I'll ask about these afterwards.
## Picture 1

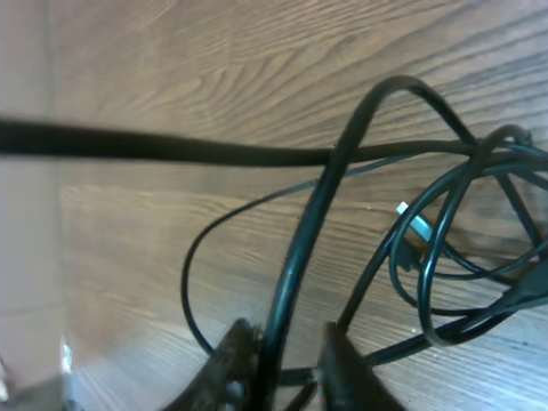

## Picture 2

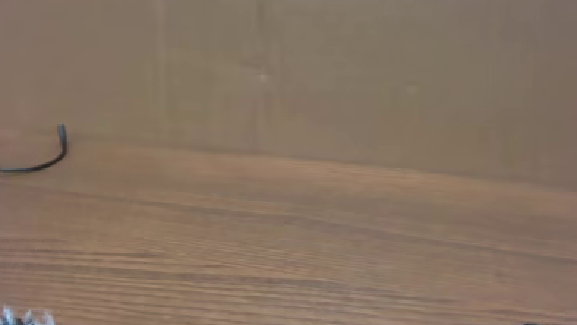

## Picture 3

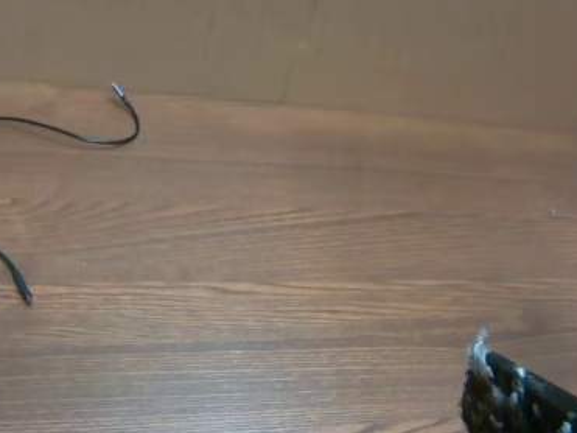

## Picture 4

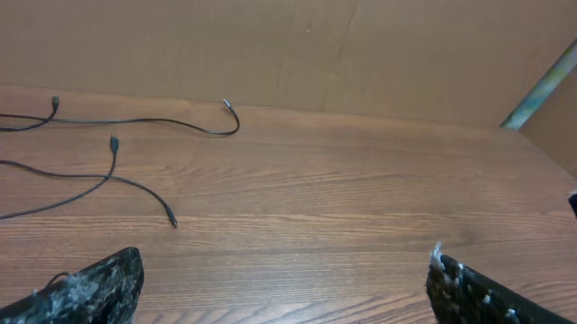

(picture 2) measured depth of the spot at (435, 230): 19 in.
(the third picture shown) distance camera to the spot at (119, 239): 22 in.
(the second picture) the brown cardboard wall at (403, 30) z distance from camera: 22 in.
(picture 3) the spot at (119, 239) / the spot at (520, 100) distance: 32 in.
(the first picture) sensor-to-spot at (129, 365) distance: 22 in.
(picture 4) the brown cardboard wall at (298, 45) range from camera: 29 in.
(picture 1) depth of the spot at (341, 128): 11 in.
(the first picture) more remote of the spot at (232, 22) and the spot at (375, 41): The spot at (232, 22).
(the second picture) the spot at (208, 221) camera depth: 19 in.
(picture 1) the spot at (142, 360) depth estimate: 21 in.
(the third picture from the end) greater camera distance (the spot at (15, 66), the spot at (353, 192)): The spot at (15, 66).
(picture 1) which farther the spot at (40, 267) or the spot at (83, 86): The spot at (40, 267).
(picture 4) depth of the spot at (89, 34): 25 in.
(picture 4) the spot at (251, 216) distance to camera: 21 in.
